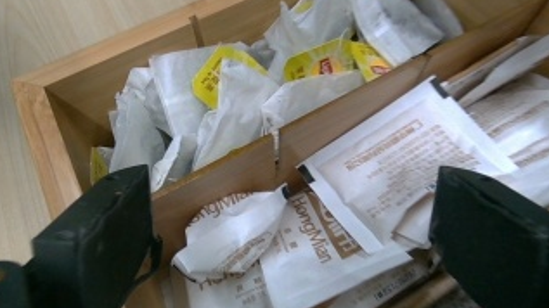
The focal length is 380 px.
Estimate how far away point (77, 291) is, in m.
0.063
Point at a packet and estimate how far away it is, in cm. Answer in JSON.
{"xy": [399, 30], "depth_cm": 19.0}
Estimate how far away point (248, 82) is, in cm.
15.5
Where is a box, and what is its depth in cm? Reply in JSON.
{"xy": [245, 7], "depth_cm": 17.1}
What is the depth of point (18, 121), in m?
0.237
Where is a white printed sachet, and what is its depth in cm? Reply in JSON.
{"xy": [371, 173], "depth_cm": 15.1}
